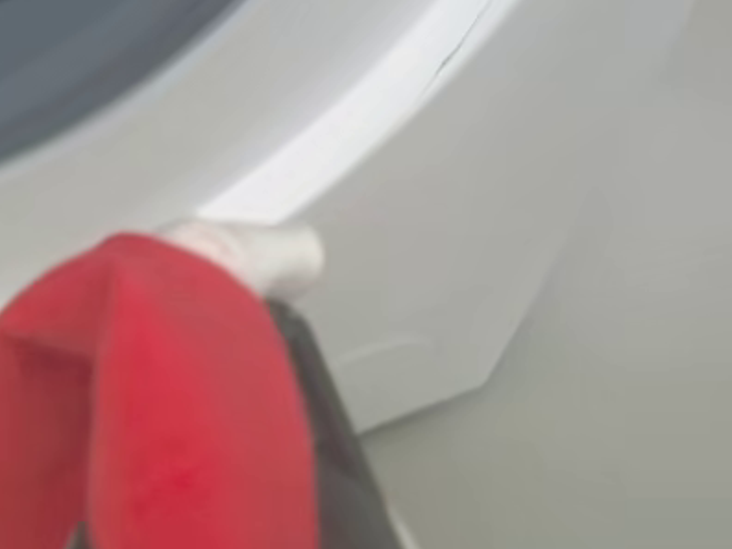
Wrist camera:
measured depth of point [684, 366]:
65 centimeters
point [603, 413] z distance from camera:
62 centimeters
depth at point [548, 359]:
64 centimeters
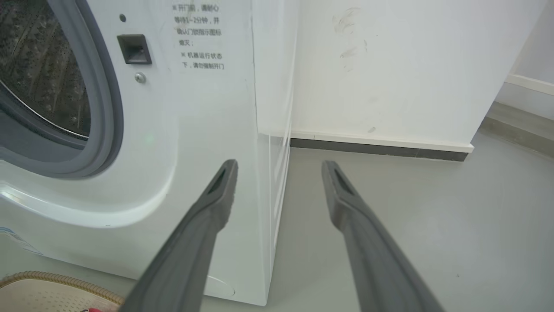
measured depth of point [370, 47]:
65 centimeters
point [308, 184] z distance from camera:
73 centimeters
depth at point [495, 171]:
76 centimeters
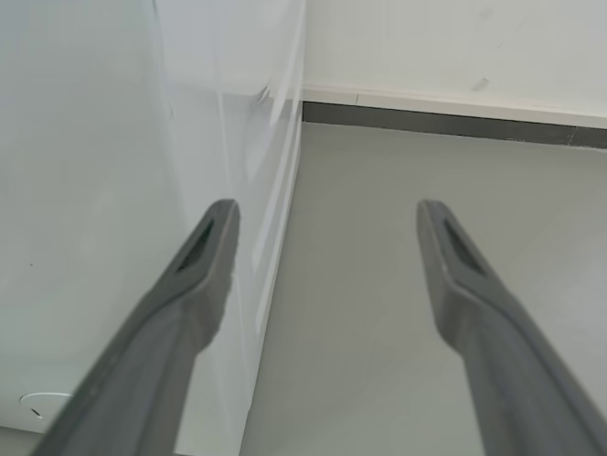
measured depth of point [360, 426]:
47 centimeters
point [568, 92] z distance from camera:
73 centimeters
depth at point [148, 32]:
13 centimeters
